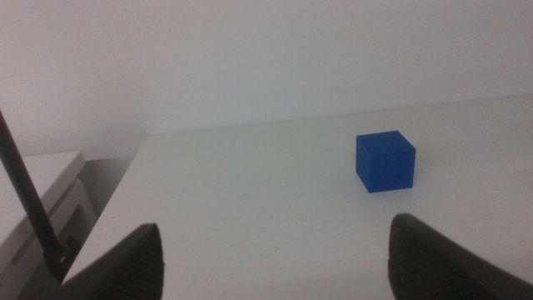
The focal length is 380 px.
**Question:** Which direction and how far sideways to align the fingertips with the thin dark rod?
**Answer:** left by 0.282 meters

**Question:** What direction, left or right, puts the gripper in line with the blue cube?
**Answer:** right

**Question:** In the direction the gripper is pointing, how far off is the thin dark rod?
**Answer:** about 0.284 meters

